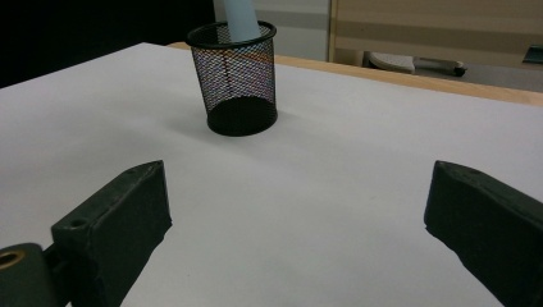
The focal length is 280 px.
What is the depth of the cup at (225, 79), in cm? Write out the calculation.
Physical span ≈ 7.6 cm
Opposite edges: (199, 79), (274, 79)
Apparent span = 274 − 199 = 75 px
Distance from the camera = focal length × physical span / apparent span = 280 × 7.6 / 75 = 28.4 cm
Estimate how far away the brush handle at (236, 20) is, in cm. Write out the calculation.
Physical span ≈ 3.0 cm
Opposite edges: (226, 22), (255, 17)
Apparent span = √((255 − 226)² + (22 − 17)²) = 29 px
Distance from the camera = focal length × physical span / apparent span = 280 × 3.0 / 29 = 29.0 cm
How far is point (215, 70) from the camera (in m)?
0.258
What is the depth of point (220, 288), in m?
0.167
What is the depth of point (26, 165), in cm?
27.9
